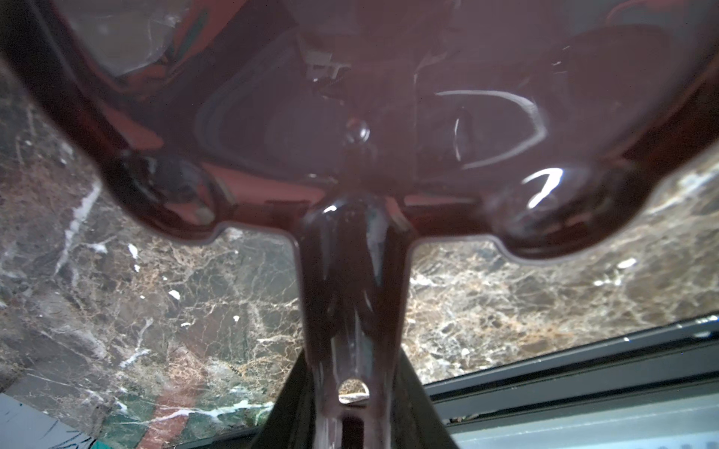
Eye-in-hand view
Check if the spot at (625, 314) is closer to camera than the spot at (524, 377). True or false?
True
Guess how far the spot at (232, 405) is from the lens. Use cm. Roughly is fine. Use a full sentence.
The spot at (232, 405) lies at roughly 21 cm from the camera.
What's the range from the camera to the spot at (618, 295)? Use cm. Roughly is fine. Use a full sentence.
Relative to the camera, the spot at (618, 295) sits at a depth of 11 cm.
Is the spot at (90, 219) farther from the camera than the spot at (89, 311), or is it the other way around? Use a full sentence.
Measured from the camera, the farther of the spot at (90, 219) and the spot at (89, 311) is the spot at (89, 311).
